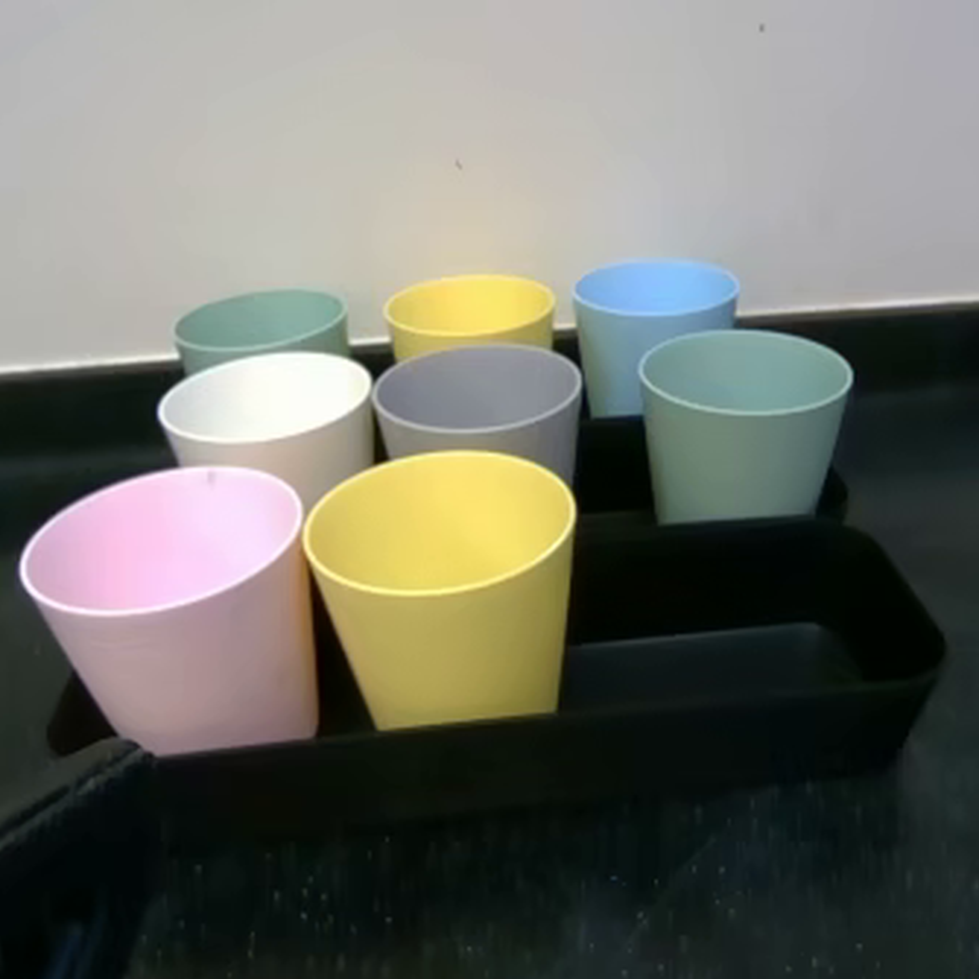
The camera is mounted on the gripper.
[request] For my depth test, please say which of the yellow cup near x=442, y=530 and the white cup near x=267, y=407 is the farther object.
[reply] That would be the white cup.
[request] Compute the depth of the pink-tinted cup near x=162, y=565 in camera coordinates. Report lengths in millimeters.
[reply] It's about 284 mm away.
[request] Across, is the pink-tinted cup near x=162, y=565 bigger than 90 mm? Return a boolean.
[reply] false
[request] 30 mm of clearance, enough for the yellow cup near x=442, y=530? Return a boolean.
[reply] false
